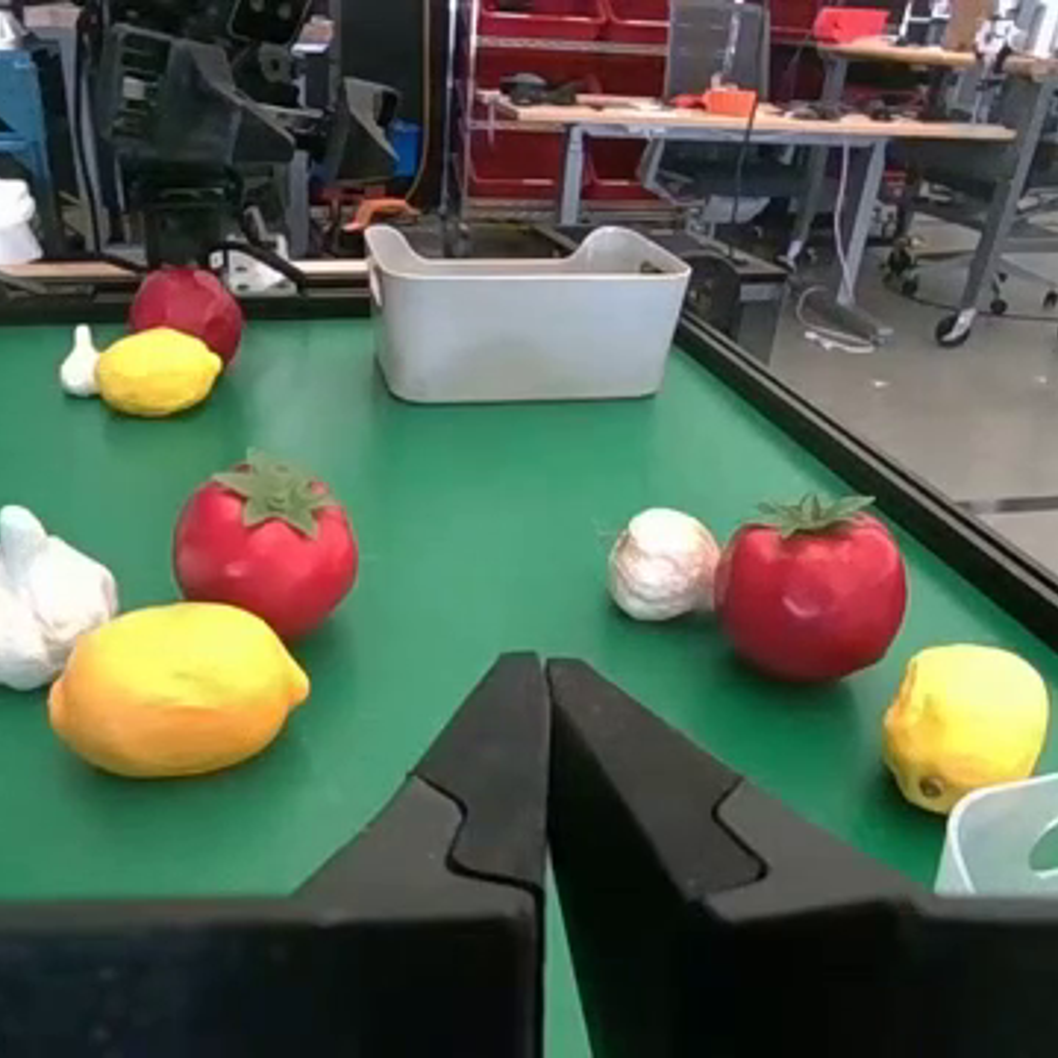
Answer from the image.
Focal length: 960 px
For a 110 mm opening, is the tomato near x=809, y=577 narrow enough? yes
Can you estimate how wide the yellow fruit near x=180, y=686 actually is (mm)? 52
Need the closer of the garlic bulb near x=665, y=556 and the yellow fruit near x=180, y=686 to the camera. yellow fruit
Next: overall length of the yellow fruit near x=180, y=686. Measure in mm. 79
